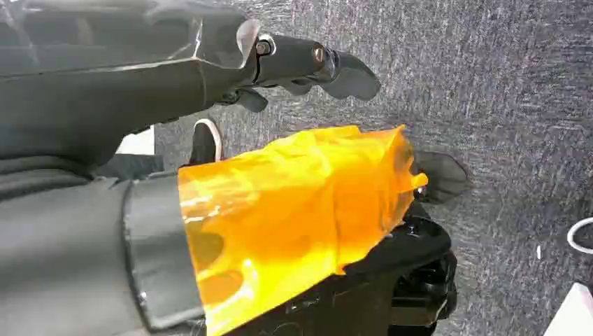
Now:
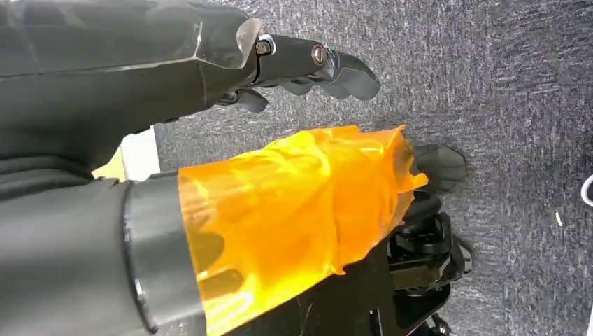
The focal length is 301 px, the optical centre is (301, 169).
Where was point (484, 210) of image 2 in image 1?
[472, 228]
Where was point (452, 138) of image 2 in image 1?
[459, 152]
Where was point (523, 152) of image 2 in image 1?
[525, 183]
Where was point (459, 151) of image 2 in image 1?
[463, 166]
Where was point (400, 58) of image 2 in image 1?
[429, 57]
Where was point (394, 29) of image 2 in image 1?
[431, 24]
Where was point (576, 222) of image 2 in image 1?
[554, 258]
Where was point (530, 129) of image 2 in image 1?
[539, 162]
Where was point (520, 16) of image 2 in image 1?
[565, 44]
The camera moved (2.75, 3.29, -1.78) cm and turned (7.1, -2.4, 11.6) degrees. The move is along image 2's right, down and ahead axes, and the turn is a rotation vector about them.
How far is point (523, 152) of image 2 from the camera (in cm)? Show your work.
Match in image 1: (525, 183)
Lens distortion: small
Corrected for the turn = (525, 183) rotated by (-7.1, 2.4, -11.6) degrees = (548, 173)
Parallax in x = 548 - 523 = 25 px
Pixels from centre = 548 - 301 = 247 px
Depth = (focal length · move right - pixels from centre · move ahead) / parallax = (301 · 2.75 - 247 · (-1.78)) / 25 = (827.75 - (-439.66)) / 25 = 1267.41 / 25 = 50.7 cm
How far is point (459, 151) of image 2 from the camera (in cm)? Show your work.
Match in image 1: (463, 166)
Lens distortion: small
Corrected for the turn = (463, 166) rotated by (-7.1, 2.4, -11.6) degrees = (479, 169)
Parallax in x = 479 - 459 = 20 px
Pixels from centre = 479 - 301 = 178 px
Depth = (focal length · move right - pixels from centre · move ahead) / parallax = (301 · 2.75 - 178 · (-1.78)) / 20 = (827.75 - (-316.84)) / 20 = 1144.59 / 20 = 57.2 cm
